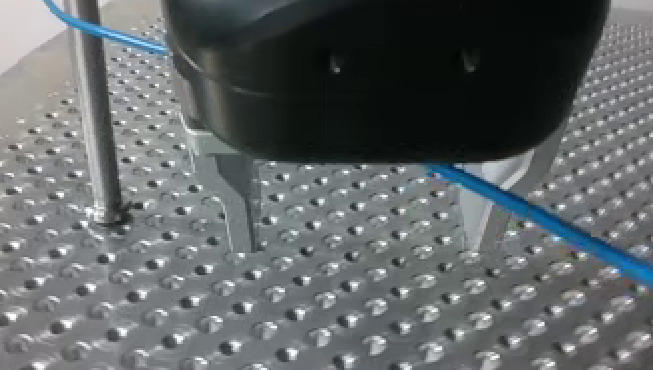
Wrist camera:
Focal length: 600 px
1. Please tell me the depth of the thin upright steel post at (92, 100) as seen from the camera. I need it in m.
Maybe 0.236 m.
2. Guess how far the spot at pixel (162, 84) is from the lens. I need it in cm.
Roughly 40.1 cm from the viewpoint.
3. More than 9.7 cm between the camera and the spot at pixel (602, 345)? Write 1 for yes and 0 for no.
1
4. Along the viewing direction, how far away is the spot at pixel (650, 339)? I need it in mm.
230 mm.
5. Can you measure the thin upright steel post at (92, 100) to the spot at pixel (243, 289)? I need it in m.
Roughly 0.094 m.
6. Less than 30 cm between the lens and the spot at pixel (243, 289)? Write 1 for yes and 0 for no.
1
